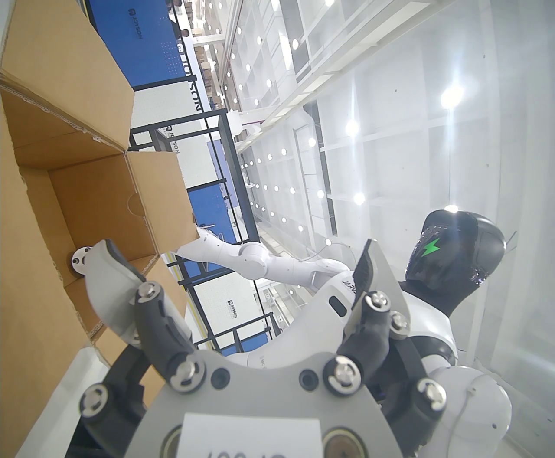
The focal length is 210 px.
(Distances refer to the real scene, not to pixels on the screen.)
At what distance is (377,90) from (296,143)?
2710 millimetres

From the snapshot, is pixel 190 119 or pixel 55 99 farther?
pixel 190 119

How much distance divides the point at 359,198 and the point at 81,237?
4534 millimetres

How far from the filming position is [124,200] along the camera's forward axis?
1.461ft

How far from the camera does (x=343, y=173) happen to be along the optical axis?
449.5cm

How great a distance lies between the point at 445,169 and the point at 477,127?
59.8 centimetres

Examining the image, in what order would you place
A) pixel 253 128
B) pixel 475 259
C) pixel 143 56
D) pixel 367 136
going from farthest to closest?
pixel 253 128 → pixel 367 136 → pixel 143 56 → pixel 475 259

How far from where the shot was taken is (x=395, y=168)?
11.004 ft

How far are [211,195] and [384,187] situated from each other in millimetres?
3002

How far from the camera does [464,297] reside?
0.478 m

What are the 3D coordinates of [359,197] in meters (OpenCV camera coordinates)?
(1.936, -0.722, 4.241)

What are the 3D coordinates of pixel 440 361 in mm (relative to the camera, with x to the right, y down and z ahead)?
(317, 231, 350)

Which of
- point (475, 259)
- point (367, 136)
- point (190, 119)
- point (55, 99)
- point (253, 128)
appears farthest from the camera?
point (253, 128)

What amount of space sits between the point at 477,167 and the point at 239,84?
22.524ft

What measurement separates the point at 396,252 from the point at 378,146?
195.5 cm

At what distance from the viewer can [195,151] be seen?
112.77 inches

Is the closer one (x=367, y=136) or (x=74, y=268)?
(x=74, y=268)

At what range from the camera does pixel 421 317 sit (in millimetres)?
408

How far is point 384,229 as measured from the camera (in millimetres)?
3934

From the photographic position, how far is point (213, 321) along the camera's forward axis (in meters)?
3.584

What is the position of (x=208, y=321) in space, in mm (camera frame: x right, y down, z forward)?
(-975, 1522, 3564)

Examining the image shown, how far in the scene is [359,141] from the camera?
3845mm

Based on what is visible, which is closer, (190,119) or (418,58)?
(190,119)
